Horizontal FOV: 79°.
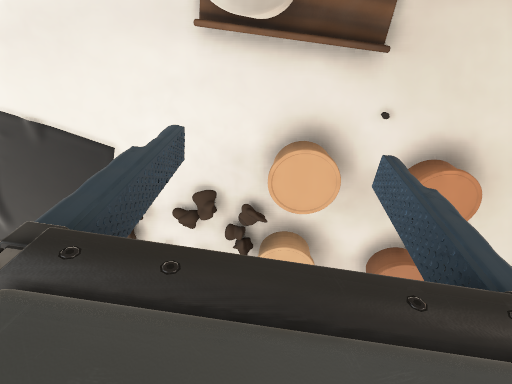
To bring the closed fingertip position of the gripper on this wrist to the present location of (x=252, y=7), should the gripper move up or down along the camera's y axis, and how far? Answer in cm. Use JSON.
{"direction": "up", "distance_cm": 9.8}

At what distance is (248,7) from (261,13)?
0.049ft

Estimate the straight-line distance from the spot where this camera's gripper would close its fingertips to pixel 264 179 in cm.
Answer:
30.1

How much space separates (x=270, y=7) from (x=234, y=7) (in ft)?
0.080

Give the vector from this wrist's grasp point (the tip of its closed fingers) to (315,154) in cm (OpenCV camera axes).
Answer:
(6.5, -2.8, 21.3)

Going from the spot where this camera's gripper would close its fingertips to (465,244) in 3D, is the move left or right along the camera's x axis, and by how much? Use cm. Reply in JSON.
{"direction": "right", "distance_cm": 6.3}

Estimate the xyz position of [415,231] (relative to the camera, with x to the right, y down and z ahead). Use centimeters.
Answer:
(7.5, 1.9, 14.6)

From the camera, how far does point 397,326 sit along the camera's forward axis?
0.216ft

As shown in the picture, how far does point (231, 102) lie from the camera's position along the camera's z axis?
45.1 centimetres

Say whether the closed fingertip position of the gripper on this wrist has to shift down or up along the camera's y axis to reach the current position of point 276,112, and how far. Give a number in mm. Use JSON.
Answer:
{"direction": "up", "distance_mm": 93}

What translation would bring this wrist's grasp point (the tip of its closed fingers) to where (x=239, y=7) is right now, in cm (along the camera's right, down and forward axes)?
(-2.7, -9.9, -0.3)

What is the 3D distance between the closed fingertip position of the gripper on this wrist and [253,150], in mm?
282

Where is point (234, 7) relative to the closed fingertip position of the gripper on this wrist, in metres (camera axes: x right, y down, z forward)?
(-0.031, -0.099, -0.001)

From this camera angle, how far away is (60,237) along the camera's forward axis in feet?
0.253

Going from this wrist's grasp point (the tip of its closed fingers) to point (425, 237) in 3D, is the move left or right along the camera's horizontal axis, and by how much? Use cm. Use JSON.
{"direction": "right", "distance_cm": 5.9}

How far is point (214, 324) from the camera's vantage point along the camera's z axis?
60 mm

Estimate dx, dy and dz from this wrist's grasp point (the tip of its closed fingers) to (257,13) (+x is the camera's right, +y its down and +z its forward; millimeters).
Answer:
(-15, -100, 7)

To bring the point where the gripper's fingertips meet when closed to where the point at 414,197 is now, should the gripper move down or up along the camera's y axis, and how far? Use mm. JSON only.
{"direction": "down", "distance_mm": 26}

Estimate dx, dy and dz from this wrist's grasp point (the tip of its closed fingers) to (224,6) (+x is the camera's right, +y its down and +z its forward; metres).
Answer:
(-0.038, -0.102, 0.002)
